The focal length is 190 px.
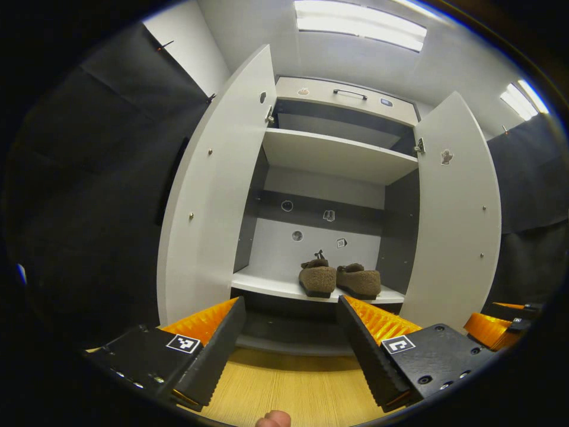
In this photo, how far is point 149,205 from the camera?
27.91 inches

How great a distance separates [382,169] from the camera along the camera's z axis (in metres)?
0.579

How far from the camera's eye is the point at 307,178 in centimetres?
74.7

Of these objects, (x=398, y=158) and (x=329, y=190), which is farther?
(x=329, y=190)

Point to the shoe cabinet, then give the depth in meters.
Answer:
(335, 154), 0.559 meters

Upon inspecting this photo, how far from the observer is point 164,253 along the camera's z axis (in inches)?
6.97

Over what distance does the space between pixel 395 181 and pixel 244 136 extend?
0.599 meters

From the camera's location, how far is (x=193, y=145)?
19.6 centimetres

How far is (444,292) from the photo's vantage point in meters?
0.275

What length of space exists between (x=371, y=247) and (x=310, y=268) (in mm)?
375

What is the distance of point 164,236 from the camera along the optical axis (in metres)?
0.180

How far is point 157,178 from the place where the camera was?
2.444 feet

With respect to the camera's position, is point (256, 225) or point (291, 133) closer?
point (291, 133)

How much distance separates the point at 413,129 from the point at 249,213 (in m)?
0.666

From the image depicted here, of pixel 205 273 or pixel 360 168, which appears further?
pixel 360 168

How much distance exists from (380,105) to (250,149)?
1.599 ft

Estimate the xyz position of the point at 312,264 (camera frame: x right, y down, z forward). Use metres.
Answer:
(0.077, 0.162, 0.504)

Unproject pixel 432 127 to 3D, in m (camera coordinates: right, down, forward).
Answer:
(0.436, -0.302, 0.382)
